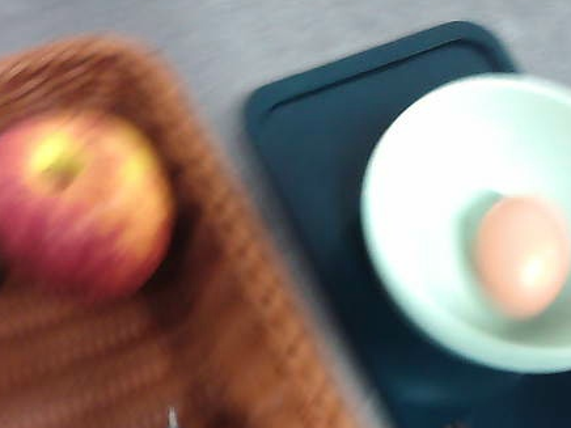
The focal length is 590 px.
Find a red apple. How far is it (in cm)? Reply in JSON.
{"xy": [72, 203], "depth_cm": 21.7}
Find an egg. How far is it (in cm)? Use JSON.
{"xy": [523, 237], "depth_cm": 31.1}
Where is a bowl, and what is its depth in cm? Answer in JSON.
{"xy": [482, 139], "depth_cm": 30.2}
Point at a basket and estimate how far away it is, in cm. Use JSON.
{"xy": [49, 386], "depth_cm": 26.3}
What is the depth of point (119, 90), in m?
0.266
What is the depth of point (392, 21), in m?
0.358
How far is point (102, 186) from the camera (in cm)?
22.1
